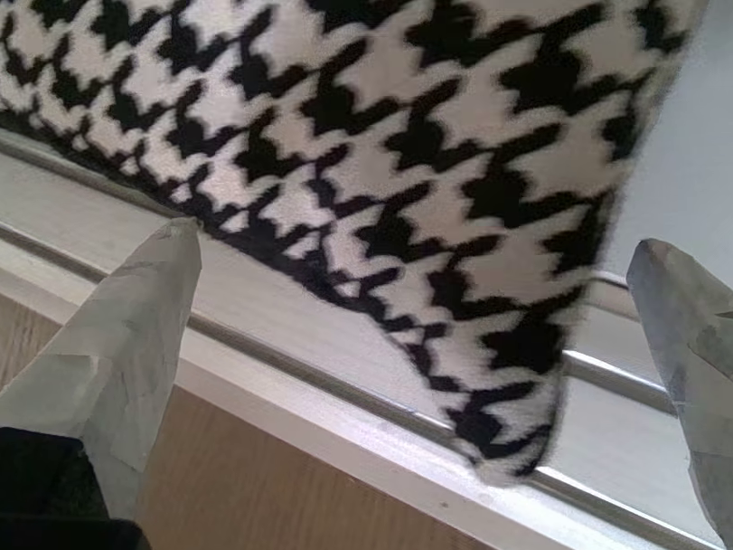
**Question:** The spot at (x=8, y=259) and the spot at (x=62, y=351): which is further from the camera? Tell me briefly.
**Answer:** The spot at (x=8, y=259), I'd say.

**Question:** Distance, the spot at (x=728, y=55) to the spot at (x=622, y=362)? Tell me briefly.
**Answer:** 9.8cm

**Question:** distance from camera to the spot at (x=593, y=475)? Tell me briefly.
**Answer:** About 19.0cm from the camera.

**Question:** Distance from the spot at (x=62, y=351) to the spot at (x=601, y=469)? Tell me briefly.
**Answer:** Approximately 16.9cm.

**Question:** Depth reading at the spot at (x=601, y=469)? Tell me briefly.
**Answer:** 18.9cm or so.

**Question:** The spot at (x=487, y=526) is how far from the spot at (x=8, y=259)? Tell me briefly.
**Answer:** Just about 25.3cm.

